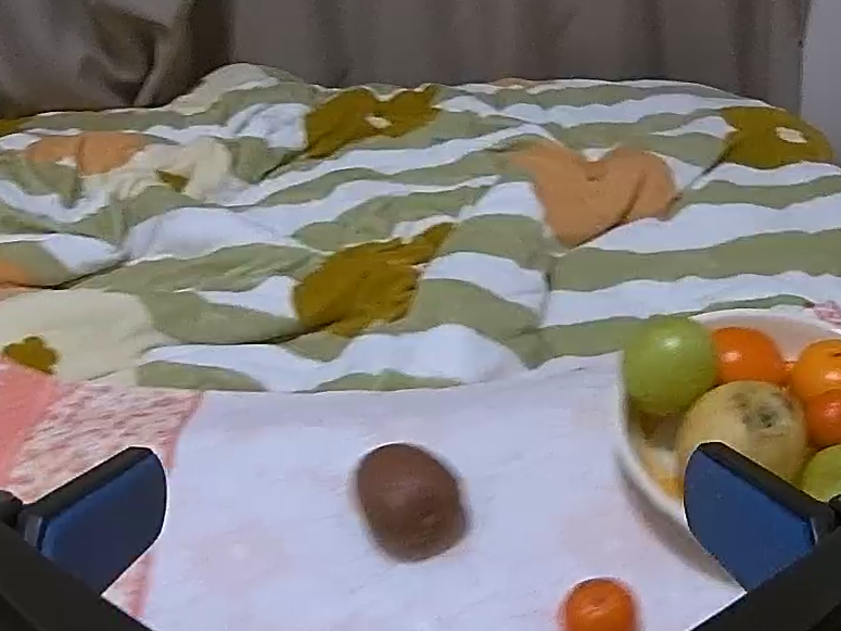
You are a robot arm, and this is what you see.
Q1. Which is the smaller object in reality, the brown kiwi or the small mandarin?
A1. The small mandarin.

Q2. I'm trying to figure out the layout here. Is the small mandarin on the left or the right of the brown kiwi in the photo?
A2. Right.

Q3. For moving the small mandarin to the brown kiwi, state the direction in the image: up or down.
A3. Up.

